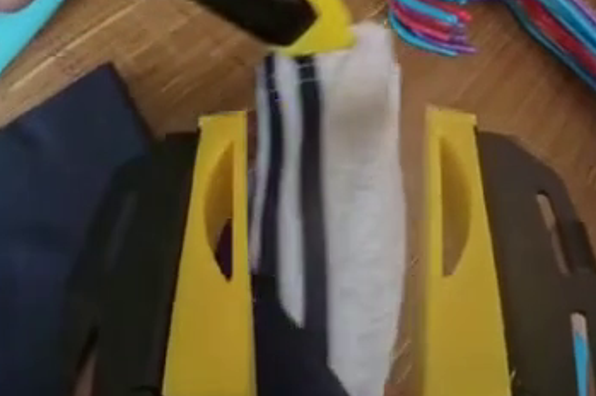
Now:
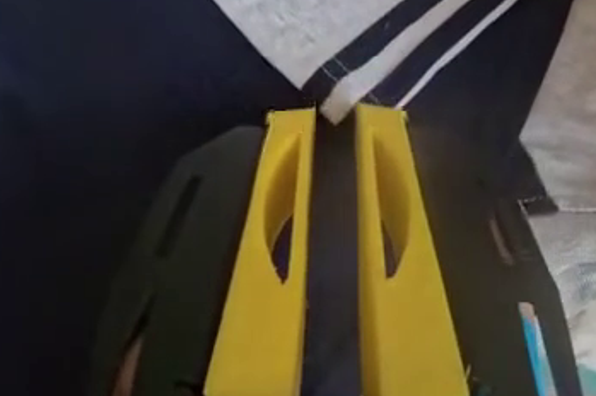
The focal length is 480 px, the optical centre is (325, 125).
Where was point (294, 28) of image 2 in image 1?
out of view
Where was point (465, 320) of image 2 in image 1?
on the gripper
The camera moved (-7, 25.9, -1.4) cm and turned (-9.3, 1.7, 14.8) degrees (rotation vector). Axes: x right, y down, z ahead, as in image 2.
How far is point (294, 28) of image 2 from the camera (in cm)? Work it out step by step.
Match in image 1: out of view, so can't triangulate
Estimated depth: about 23.9 cm
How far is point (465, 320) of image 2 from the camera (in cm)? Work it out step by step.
Match in image 1: it moves with the camera, so can't triangulate
Estimated depth: about 7.0 cm
